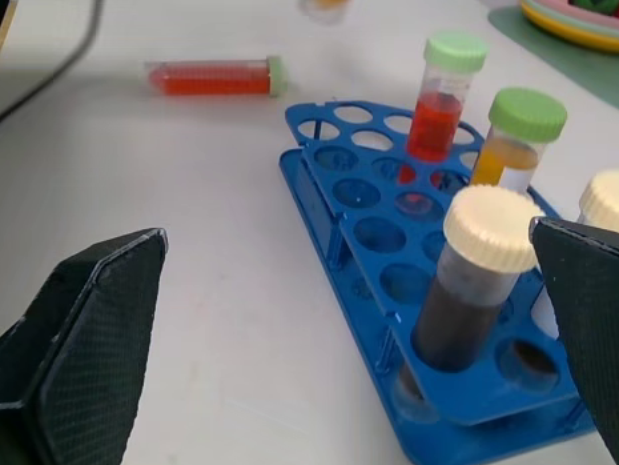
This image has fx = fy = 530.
Input: What is the distance between the camera and pixel [265, 456]? Round it. Tell me briefly.
Output: From the lens, pixel [265, 456] is about 23 cm away.
Input: What is the distance between the camera and pixel [95, 199]? Round it. Tell me briefly.
Output: From the lens, pixel [95, 199] is about 34 cm away.
Input: What is the distance between the camera and pixel [458, 279]? Round it. Tell me briefly.
Output: From the lens, pixel [458, 279] is about 18 cm away.
Input: What is the distance between the camera and pixel [155, 216]? Round it. Tell me briefly.
Output: From the lens, pixel [155, 216] is about 33 cm away.
